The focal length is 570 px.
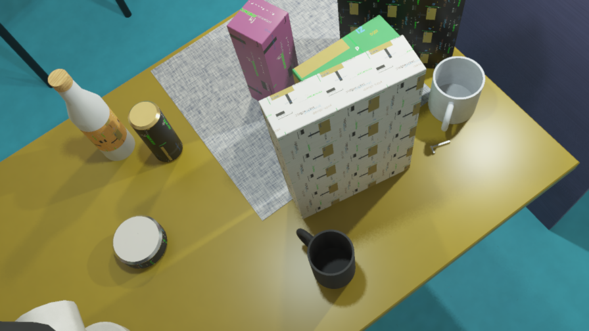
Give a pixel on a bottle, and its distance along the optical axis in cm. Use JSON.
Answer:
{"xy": [93, 117], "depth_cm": 91.3}

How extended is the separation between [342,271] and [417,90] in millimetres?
276

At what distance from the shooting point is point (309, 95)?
2.298ft

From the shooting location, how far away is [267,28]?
2.817 ft

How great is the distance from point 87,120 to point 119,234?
19.3 cm

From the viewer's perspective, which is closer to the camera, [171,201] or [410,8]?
[410,8]

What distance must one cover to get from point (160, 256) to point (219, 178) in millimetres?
166

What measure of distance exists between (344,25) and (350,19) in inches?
0.82

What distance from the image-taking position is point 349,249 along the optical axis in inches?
34.68

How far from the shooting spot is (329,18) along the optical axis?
1.115 metres

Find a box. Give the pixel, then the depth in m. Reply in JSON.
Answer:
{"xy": [263, 47], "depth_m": 0.859}

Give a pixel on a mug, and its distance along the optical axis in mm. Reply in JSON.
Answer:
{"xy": [455, 84], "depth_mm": 1020}

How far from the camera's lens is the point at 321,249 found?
914mm

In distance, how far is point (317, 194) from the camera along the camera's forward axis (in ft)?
2.912

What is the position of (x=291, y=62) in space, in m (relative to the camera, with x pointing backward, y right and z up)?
(-0.965, -0.005, 0.174)

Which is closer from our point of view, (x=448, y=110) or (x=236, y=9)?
(x=448, y=110)

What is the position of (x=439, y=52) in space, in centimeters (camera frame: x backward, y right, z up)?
(-99.4, 25.1, 19.6)

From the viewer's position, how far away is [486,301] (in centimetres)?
158.1

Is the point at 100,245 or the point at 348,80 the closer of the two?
the point at 348,80

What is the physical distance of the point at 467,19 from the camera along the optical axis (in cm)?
135.6
